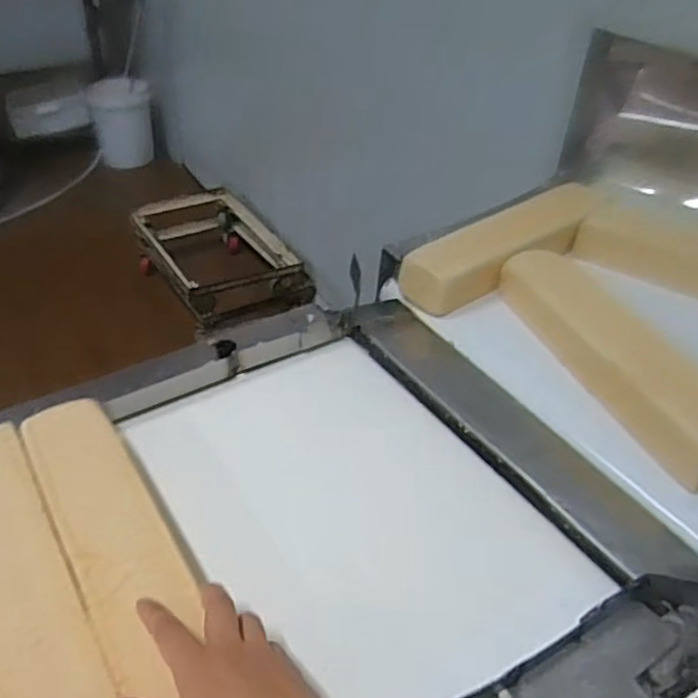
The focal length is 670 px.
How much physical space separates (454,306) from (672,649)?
446mm

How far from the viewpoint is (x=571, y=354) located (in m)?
0.728

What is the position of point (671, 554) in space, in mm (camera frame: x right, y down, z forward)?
(269, 174, 585)

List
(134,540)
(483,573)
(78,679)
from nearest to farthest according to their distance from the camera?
(78,679) → (134,540) → (483,573)

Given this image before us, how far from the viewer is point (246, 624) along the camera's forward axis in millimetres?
438

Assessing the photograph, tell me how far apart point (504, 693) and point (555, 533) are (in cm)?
16.0

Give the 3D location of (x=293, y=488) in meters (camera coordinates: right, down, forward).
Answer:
(-0.053, 0.133, 0.624)

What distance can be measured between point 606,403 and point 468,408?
0.131 metres

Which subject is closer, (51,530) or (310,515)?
(51,530)

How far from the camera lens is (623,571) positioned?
0.545 meters

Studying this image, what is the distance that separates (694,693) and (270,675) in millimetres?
296

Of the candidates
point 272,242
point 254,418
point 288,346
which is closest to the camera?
point 254,418

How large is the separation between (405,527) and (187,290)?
1727 millimetres

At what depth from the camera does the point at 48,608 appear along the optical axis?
447mm

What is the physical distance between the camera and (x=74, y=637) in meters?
0.431

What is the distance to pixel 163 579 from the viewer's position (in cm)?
47.0

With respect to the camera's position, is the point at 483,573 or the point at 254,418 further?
the point at 254,418

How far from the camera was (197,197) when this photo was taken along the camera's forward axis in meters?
2.749

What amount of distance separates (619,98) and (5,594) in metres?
1.116

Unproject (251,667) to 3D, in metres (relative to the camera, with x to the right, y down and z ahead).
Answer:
(-0.058, 0.191, 0.385)

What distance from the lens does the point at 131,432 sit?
665 mm

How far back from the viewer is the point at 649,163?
1.119 meters

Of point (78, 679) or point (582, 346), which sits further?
point (582, 346)
